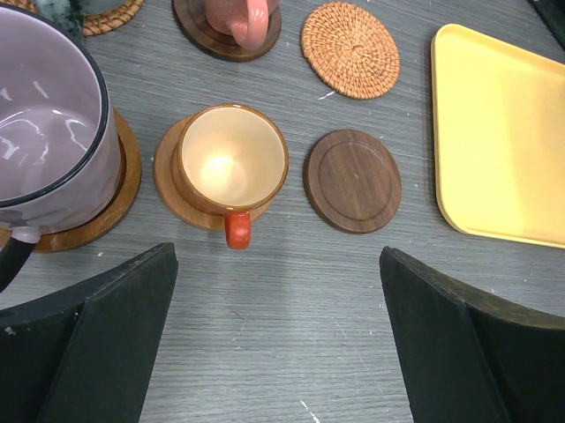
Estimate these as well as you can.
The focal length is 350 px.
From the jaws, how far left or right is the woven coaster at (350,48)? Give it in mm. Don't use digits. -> Right by sixty-three millimetres.
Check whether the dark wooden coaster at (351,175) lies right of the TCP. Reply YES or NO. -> YES.
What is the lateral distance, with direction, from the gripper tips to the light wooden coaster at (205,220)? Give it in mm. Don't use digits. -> Left by fifty-one millimetres.
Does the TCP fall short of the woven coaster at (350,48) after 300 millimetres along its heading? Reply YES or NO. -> NO.
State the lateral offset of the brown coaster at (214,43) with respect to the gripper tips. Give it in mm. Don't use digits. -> Left by fifty-one millimetres.
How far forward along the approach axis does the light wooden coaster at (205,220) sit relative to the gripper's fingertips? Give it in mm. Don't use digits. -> Sixty-six millimetres.
